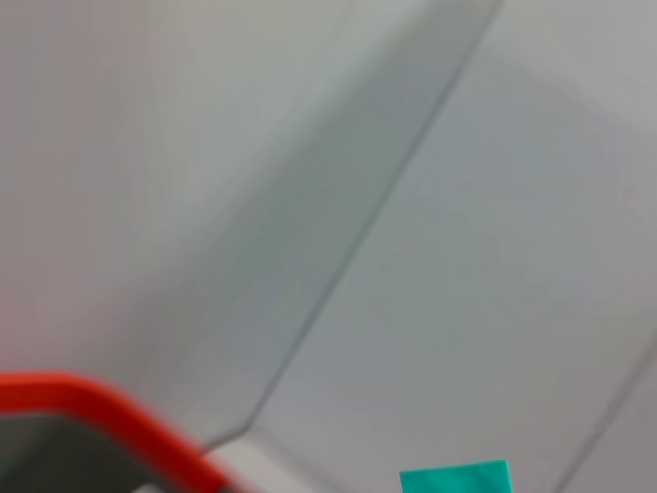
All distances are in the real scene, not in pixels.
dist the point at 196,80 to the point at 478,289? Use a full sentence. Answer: The direct distance between the point at 196,80 and the point at 478,289 works out to 52.1 cm.
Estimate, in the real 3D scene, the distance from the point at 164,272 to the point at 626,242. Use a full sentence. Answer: The distance from the point at 164,272 to the point at 626,242 is 56.8 cm.
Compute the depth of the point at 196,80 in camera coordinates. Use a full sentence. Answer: The distance from the camera to the point at 196,80 comes out to 41.8 cm.
